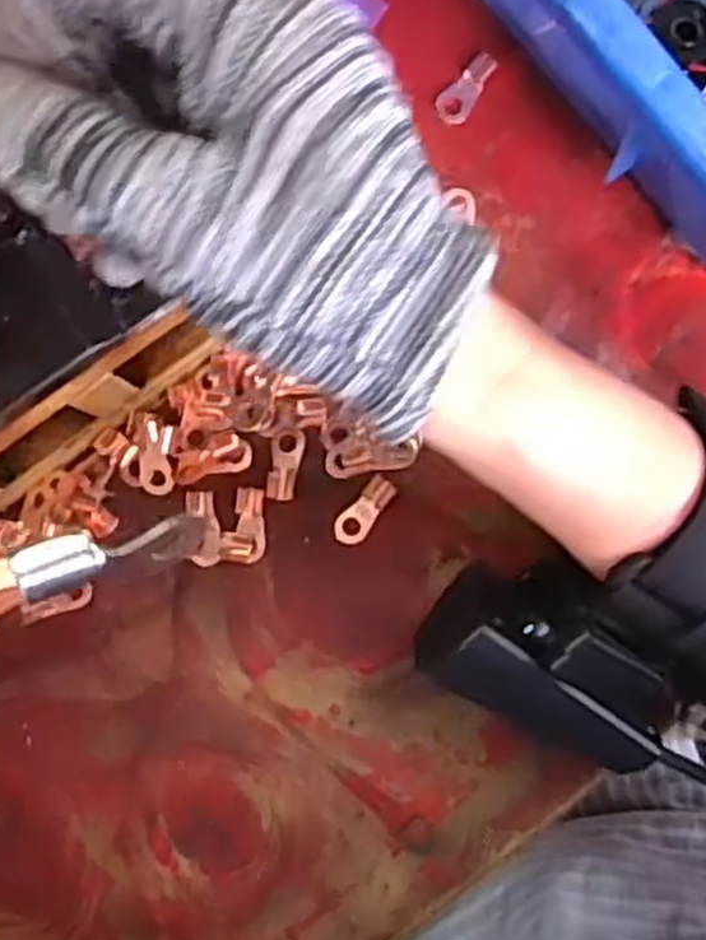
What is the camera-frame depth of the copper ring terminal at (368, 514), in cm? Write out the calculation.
Edge pixels: (386, 477), (340, 544)
True size parallel to the image plane ≈ 2.7 cm
Size in the image = √((386 − 340)² + (544 − 477)²) = 81 px
Focal length ≈ 950 px
Depth = focal length × true size / size in the image = 950 × 2.7 / 81 = 31.7 cm
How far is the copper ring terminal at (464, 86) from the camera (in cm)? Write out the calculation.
Edge pixels: (491, 56), (442, 122)
True size parallel to the image plane ≈ 2.8 cm
Size in the image = √((491 − 442)² + (122 − 56)²) = 82 px
Depth = focal length × true size / size in the image = 950 × 2.8 / 82 = 32.4 cm
